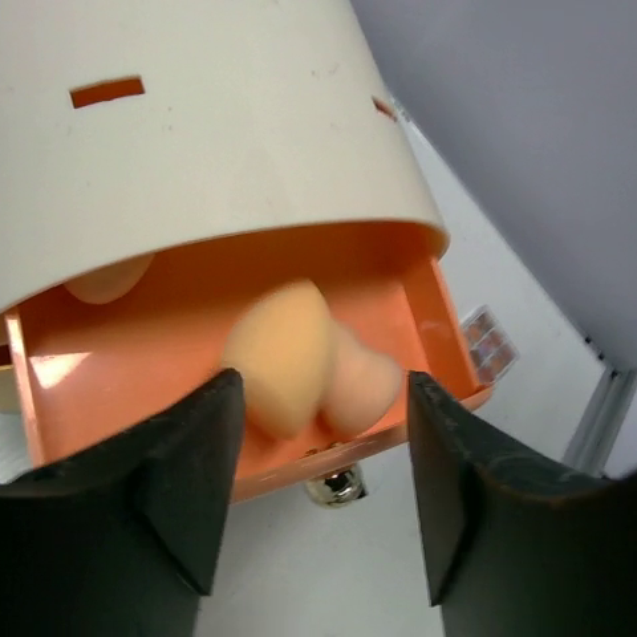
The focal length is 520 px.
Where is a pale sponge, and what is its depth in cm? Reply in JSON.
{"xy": [282, 344], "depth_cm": 18.1}
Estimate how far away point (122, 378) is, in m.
0.197
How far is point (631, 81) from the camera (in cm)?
51.5
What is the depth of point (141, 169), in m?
0.157
